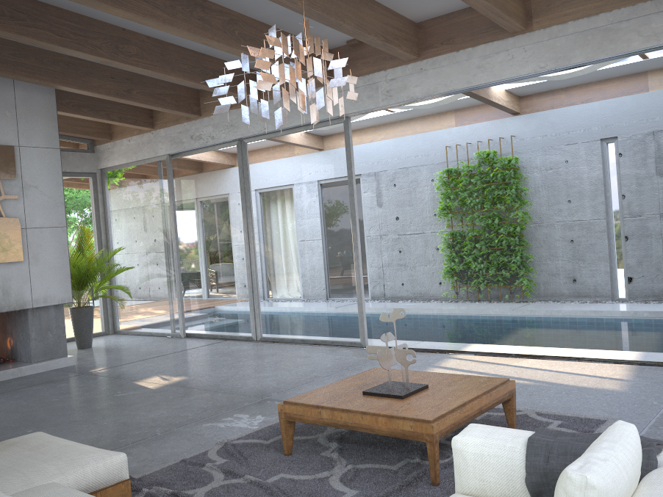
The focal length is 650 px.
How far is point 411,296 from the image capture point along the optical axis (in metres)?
12.1

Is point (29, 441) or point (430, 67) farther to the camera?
point (430, 67)

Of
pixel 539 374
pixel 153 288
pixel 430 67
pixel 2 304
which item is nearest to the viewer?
pixel 539 374

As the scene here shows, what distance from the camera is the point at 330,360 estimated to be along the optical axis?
7056 mm

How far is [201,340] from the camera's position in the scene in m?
9.27

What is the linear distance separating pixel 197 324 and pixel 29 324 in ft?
8.04

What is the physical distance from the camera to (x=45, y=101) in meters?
7.97

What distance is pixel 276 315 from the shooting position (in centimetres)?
861

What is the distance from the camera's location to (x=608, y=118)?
9737mm

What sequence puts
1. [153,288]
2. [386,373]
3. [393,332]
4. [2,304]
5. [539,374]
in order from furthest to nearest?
[153,288], [393,332], [2,304], [539,374], [386,373]

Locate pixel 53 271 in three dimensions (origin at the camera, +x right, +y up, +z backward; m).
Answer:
(-3.37, -0.28, -7.94)

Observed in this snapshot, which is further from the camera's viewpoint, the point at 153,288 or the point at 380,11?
the point at 153,288

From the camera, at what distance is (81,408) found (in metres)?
5.79

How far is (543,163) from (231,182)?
16.4ft

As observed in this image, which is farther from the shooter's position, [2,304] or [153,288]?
[153,288]

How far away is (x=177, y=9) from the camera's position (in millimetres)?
5866

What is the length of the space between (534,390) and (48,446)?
351 centimetres

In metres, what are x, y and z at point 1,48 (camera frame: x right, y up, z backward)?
(-3.52, 2.14, -6.97)

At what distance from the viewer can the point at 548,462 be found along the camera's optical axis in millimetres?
2356

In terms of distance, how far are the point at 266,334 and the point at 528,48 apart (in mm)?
4864

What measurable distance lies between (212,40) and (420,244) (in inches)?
263

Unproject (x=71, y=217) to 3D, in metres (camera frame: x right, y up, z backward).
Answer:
(-4.15, 0.49, -10.45)

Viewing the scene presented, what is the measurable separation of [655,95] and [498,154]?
98.9 inches
